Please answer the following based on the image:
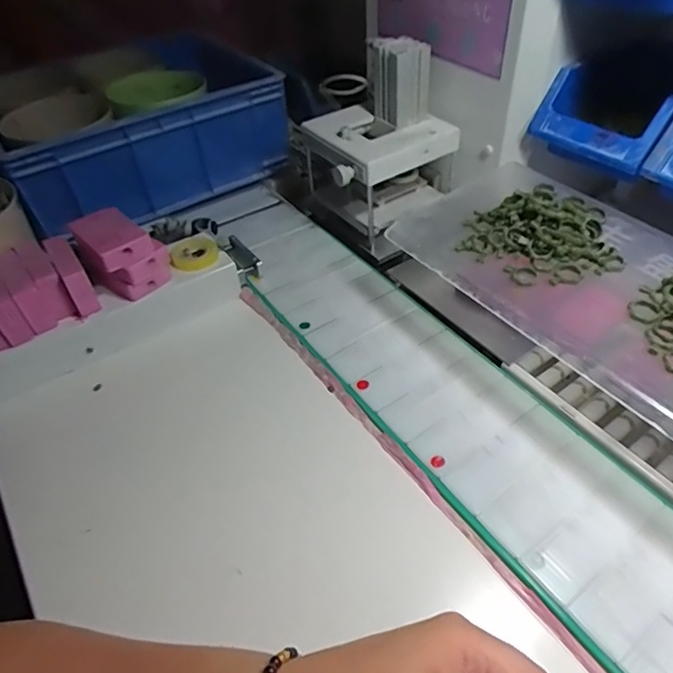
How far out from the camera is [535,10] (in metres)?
0.465

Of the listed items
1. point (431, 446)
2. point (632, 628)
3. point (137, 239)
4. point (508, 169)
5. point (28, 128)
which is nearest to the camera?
point (632, 628)

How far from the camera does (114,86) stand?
61.2 cm

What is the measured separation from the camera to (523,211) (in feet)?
1.402

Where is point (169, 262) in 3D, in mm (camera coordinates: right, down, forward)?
(-151, -68, 499)

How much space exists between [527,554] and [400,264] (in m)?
0.332

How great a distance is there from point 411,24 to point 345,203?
20.3cm

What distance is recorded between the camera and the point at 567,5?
0.460 m

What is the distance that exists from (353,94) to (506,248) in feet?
0.999

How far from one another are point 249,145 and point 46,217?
246 millimetres

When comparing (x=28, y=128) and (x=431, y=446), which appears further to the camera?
(x=28, y=128)

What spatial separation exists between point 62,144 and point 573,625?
0.585 meters

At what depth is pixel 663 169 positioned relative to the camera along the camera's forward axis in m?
0.429

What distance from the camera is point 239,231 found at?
632 millimetres

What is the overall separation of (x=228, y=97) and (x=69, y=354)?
13.37 inches

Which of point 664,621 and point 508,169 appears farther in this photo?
point 508,169

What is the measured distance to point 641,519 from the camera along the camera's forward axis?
0.356m

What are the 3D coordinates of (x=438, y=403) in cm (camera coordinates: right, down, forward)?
(8.5, 5.5, 43.6)

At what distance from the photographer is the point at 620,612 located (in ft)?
1.042

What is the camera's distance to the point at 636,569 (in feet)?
1.096

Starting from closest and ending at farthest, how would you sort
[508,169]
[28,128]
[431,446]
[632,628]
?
[632,628], [431,446], [508,169], [28,128]

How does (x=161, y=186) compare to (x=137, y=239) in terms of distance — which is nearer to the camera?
(x=137, y=239)

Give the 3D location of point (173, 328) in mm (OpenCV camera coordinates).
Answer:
(-155, -8, 525)
